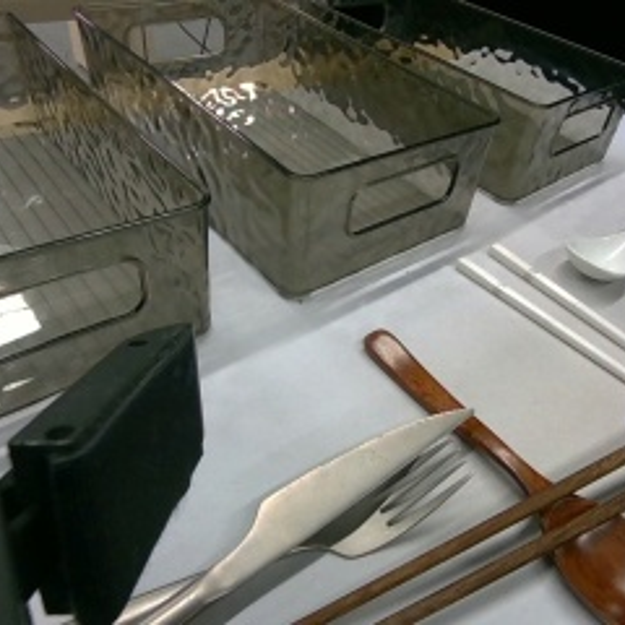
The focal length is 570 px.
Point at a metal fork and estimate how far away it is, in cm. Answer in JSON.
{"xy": [394, 509], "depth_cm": 22.3}
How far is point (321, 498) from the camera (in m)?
0.21
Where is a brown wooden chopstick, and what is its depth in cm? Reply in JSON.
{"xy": [615, 459], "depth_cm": 23.5}
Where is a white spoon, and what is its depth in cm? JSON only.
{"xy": [605, 256], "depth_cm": 35.7}
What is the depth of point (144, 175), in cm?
28.0
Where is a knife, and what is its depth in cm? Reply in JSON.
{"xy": [329, 488], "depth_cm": 21.2}
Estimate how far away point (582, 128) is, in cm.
42.8
